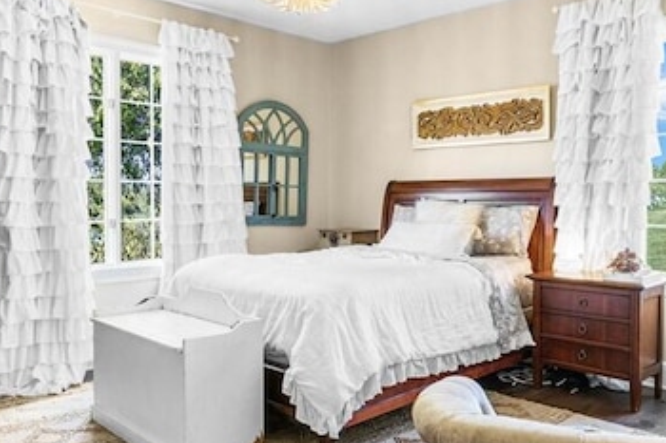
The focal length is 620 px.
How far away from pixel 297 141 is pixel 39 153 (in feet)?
7.64

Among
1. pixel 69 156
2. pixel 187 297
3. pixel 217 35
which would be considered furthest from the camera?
pixel 217 35

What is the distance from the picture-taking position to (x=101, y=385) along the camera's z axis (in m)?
3.35

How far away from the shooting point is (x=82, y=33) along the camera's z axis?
4.36m

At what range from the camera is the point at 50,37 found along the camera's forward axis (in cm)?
417

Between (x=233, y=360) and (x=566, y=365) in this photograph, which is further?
(x=566, y=365)

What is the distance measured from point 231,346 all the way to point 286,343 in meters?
0.28

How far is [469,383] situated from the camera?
1.23 meters

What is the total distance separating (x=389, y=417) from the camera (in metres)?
3.44

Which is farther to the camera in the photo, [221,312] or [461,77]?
[461,77]

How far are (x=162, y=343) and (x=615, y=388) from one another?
9.41ft

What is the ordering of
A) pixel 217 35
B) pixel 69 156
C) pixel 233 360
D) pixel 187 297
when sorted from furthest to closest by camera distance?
pixel 217 35, pixel 69 156, pixel 187 297, pixel 233 360

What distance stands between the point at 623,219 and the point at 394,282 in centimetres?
171

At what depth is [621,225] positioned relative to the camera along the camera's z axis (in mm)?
3886

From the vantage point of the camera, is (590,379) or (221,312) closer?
(221,312)

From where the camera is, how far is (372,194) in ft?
18.8

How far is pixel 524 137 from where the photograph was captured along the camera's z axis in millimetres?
4529

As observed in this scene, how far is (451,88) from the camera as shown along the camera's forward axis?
5050mm

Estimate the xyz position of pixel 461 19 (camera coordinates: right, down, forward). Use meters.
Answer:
(1.05, -1.64, 4.97)

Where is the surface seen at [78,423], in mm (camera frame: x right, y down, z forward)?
(-1368, 1096, 3458)

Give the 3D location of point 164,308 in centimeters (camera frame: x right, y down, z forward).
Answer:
(-95, 50, 360)

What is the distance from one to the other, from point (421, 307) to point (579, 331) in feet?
3.69

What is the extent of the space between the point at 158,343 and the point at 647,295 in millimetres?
2723
